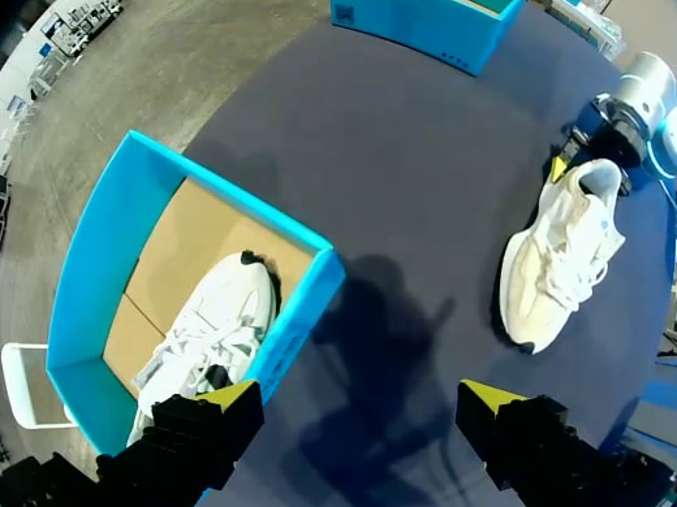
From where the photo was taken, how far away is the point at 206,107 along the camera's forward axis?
4.478 feet

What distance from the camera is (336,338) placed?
0.312m

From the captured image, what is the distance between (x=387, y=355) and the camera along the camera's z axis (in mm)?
304

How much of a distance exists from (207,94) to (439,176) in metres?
1.698

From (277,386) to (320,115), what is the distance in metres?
0.378

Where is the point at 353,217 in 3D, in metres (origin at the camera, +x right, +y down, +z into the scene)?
(0.018, -0.044, 0.337)

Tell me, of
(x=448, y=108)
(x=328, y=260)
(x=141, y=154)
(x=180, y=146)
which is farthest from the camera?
(x=180, y=146)

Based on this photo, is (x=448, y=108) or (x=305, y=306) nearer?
(x=305, y=306)

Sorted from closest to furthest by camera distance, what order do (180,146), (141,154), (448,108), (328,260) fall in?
(328,260)
(141,154)
(448,108)
(180,146)

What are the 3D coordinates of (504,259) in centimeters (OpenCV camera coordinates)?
(20.8, 0.3, 30.2)

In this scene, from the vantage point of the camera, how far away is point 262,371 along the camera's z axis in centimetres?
18.6

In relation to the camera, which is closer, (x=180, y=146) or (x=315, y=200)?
(x=315, y=200)

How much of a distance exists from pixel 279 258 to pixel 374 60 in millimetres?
369

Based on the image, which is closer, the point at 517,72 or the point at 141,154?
the point at 141,154

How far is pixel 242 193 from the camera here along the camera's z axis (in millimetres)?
203

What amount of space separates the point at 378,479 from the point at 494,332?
0.251 metres

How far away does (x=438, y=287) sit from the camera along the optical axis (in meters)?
0.313

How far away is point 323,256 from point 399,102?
0.311m

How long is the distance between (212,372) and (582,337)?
498 mm

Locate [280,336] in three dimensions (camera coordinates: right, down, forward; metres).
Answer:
(-0.041, 0.057, 0.182)

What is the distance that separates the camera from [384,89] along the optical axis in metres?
0.374

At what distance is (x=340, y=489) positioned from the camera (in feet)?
0.894

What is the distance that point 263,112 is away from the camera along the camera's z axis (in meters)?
0.384
